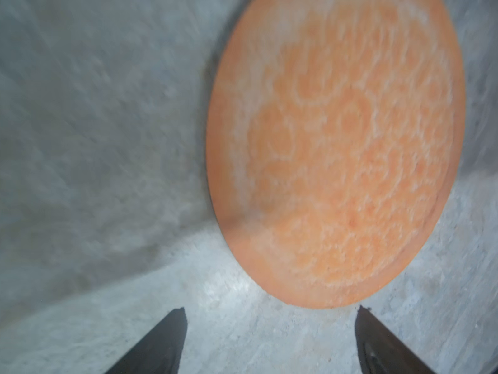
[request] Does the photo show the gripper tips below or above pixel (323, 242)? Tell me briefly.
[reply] In the photo, the gripper tips are below pixel (323, 242).
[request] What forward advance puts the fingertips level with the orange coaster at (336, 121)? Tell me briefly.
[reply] About 76 millimeters along the axis.
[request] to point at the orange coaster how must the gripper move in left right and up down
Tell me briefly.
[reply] 40 millimeters right and 65 millimeters up, then it's aligned.
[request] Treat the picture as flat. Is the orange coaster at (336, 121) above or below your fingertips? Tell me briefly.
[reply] In the picture, the orange coaster at (336, 121) is above the fingertips.
